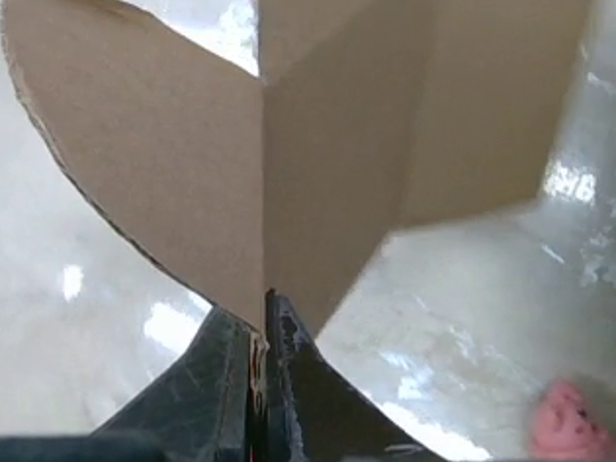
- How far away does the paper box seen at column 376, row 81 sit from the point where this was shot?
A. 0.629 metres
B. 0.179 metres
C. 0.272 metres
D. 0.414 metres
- B
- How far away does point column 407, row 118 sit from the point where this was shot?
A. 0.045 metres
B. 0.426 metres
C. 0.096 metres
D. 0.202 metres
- D
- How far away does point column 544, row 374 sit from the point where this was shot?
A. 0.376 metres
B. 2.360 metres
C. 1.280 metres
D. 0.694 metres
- A
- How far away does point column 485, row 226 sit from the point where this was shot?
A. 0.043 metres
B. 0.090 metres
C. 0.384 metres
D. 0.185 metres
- C
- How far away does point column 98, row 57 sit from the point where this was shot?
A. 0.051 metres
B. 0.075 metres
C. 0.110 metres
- C
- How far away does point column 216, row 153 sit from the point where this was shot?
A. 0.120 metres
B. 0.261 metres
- A
